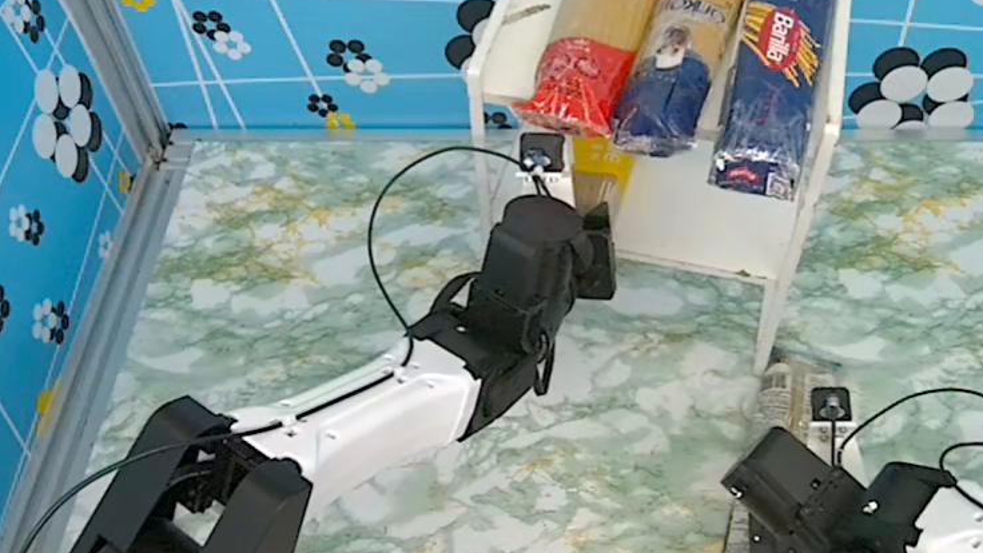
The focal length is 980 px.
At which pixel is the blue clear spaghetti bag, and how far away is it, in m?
(669, 99), 0.736 m
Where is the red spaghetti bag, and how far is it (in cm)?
(581, 76), 74.3 cm
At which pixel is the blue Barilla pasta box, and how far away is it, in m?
(769, 116), 0.719 m
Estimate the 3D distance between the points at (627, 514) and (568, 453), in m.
0.083
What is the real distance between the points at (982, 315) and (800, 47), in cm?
45.5
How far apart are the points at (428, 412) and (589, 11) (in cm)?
37.5
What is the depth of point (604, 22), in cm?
80.2
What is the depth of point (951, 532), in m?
0.582
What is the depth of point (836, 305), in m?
1.069
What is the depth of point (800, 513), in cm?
67.7
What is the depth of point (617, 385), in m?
1.010
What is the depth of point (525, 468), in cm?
94.9
